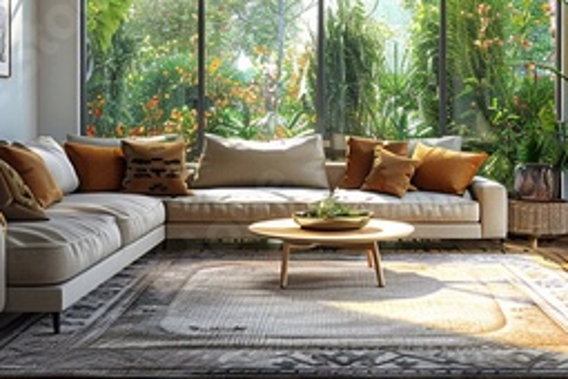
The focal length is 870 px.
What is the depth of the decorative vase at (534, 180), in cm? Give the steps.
Endpoints: (514, 185), (559, 185)
Actual size ≈ 34.7 cm
Apparent size = 559 − 514 = 45 px
Depth = focal length × actual size ÷ apparent size = 870 × 34.7 ÷ 45 = 670.9 cm
